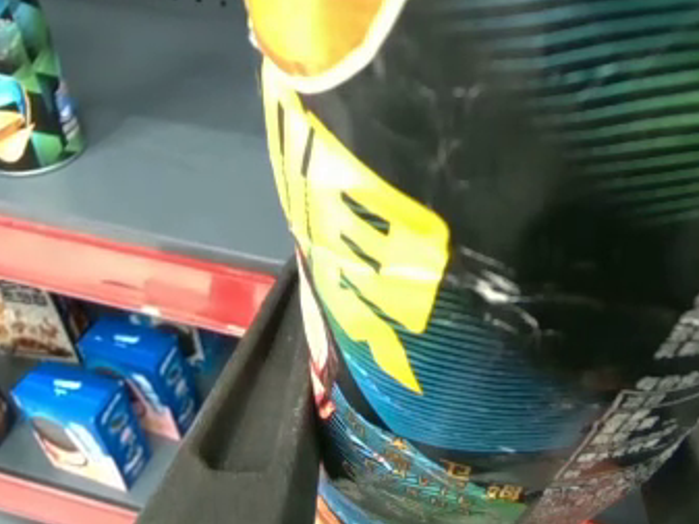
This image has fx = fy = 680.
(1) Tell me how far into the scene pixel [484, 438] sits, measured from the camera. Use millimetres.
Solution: 70mm
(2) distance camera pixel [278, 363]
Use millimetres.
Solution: 96mm
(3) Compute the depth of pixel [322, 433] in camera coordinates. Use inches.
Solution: 3.6in
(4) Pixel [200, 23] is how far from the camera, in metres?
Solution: 0.623m
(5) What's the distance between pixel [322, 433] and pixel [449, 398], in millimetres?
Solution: 30mm
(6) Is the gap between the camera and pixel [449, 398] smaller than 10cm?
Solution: yes
